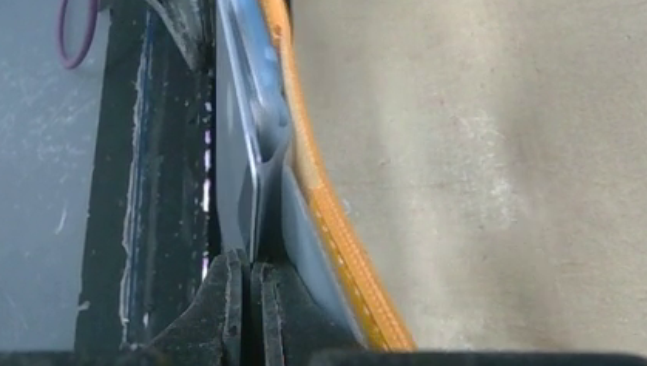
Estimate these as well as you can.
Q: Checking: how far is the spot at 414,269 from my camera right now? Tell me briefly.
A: 28.5 cm or so.
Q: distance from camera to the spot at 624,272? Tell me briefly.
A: Looks like 23.4 cm.
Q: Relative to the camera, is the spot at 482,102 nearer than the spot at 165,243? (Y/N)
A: Y
